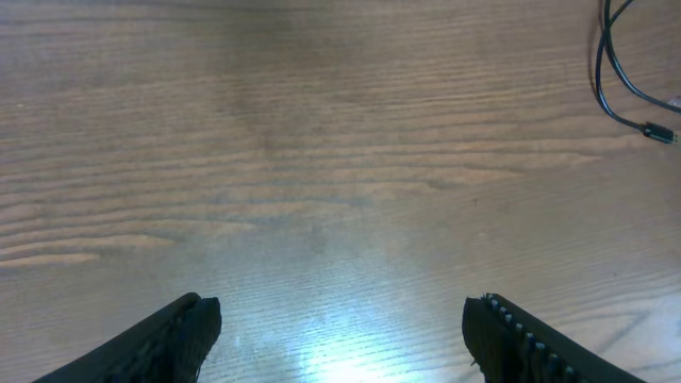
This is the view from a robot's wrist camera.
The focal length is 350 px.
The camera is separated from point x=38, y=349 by 11.2 in.
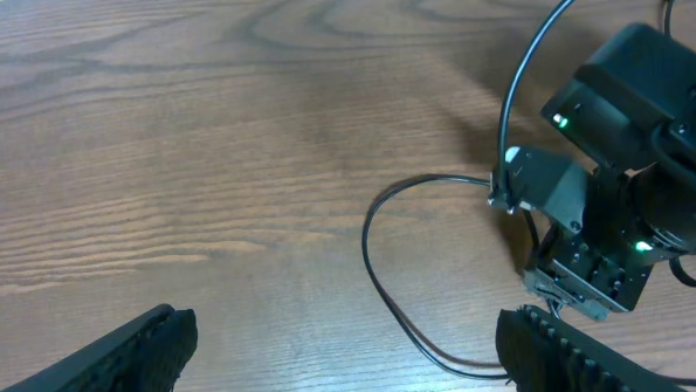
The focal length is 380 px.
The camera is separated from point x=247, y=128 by 16.5 in.
